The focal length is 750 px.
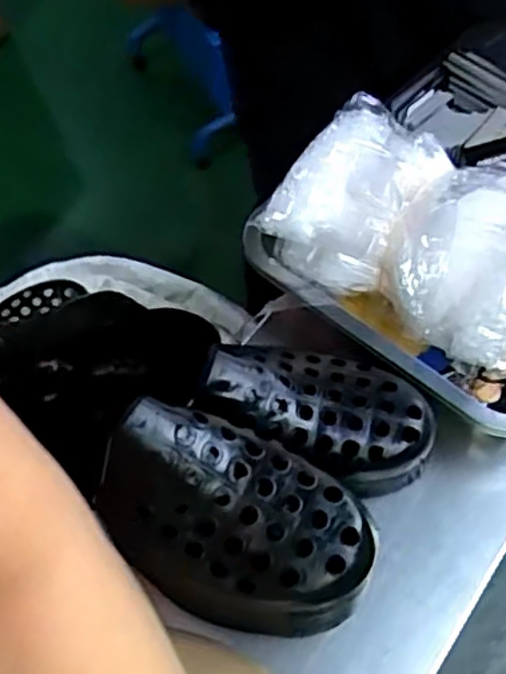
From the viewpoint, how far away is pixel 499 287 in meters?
0.46

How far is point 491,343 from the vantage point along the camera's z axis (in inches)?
18.48

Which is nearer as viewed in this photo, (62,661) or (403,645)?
(62,661)

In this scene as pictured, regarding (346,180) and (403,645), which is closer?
(403,645)

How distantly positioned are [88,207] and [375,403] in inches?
58.19

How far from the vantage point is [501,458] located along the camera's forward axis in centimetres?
51.4

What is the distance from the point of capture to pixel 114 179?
70.19 inches

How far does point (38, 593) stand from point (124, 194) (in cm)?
158.5

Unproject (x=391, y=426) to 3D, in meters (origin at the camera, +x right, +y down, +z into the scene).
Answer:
(0.084, 0.054, 0.443)

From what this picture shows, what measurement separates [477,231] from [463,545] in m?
0.20

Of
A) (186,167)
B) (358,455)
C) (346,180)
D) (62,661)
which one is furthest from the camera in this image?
(186,167)

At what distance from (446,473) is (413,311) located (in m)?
0.12

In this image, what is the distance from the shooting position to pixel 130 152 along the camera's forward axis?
5.745 feet

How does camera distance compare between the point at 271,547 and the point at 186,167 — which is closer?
the point at 271,547

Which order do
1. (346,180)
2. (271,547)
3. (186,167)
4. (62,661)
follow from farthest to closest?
(186,167) → (346,180) → (271,547) → (62,661)

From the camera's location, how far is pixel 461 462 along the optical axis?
1.740 ft

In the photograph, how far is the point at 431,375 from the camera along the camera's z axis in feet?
1.58

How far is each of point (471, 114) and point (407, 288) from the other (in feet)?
0.69

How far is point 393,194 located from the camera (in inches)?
20.09

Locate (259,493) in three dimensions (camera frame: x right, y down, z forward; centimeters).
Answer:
(0.4, 7.9, 37.8)

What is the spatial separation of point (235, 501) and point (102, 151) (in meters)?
1.55

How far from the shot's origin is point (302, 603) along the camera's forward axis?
0.37m

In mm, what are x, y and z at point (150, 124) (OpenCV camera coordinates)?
(-218, -460, 1708)
